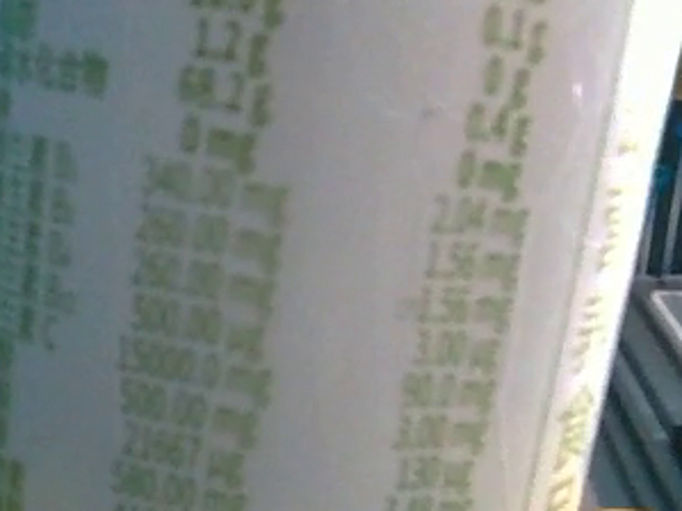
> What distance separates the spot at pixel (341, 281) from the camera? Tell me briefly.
About 4.6 cm from the camera.
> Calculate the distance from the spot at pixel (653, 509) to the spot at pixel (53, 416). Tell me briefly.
Around 50.0 cm, point to point.
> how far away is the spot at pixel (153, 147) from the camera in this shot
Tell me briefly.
Estimated at 4.5 cm.
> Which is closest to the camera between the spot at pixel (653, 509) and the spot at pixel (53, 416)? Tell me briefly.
The closer one is the spot at pixel (53, 416).
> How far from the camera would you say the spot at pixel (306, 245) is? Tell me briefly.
That's 4.6 cm.
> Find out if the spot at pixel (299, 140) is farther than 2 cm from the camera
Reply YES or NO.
YES
